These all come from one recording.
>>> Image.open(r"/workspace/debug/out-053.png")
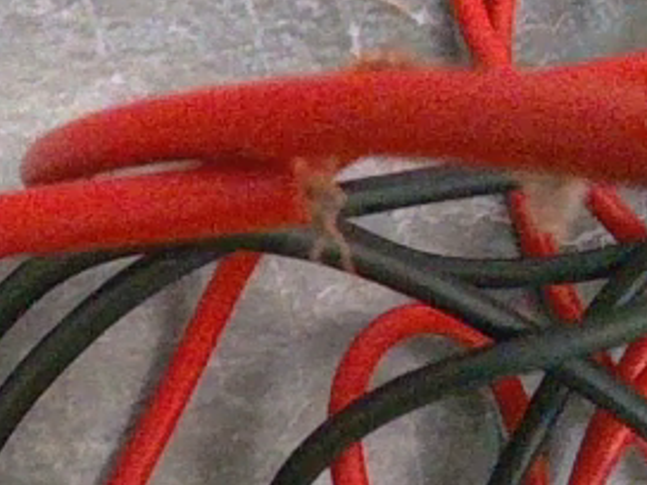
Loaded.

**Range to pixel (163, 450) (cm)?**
8 centimetres

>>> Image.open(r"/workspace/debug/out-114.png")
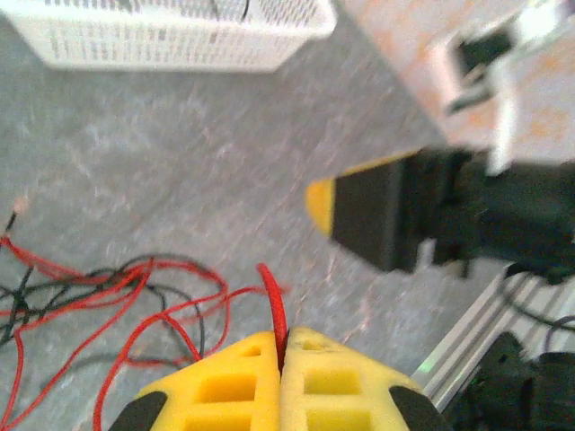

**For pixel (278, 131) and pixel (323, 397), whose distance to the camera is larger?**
Pixel (278, 131)

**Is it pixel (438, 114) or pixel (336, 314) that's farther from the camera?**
Pixel (438, 114)

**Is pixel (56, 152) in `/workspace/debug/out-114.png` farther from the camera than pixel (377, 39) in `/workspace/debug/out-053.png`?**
Yes

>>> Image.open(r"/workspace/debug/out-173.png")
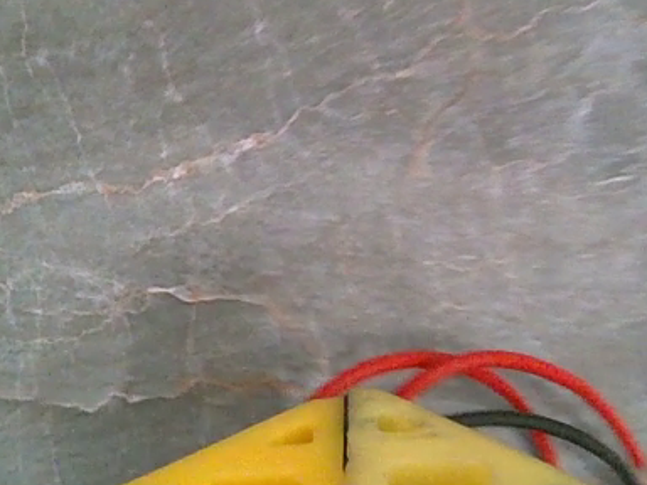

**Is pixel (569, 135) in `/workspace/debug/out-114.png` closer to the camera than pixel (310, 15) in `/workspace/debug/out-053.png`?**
No

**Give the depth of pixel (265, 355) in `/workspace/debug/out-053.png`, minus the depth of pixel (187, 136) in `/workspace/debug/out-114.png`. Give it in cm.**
-31 centimetres

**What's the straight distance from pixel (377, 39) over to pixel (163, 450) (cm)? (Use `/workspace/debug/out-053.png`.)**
5 centimetres

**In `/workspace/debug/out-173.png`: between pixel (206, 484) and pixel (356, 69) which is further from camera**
Pixel (356, 69)

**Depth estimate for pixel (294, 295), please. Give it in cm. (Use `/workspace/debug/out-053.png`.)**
9 centimetres

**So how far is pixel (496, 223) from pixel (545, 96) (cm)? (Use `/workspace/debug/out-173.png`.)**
3 centimetres

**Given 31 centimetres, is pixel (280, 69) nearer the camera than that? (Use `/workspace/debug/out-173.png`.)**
Yes

